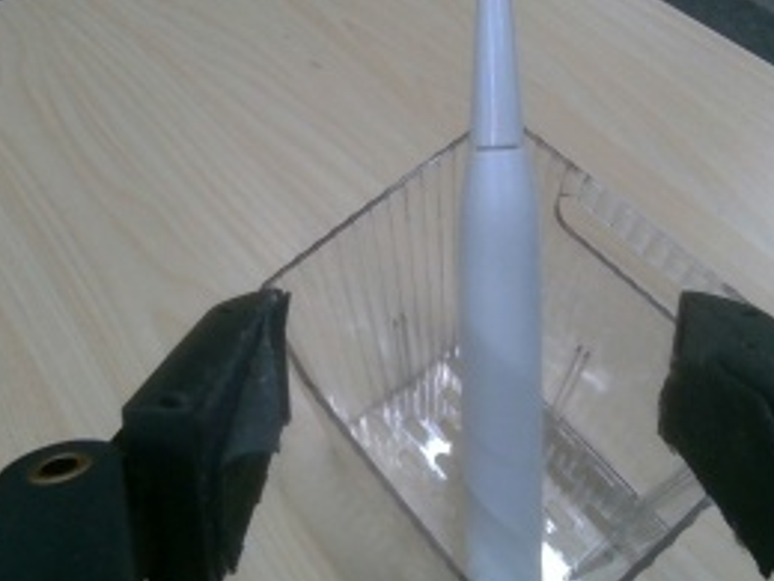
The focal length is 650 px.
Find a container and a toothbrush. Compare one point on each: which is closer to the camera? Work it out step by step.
Container: pixel (376, 308), depth ≈ 21.6 cm
Toothbrush: pixel (498, 302), depth ≈ 18.0 cm
Compare the depths: 18.0 < 21.6
Closer: toothbrush
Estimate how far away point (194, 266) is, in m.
0.303
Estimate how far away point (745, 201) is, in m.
0.322
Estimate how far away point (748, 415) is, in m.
0.080
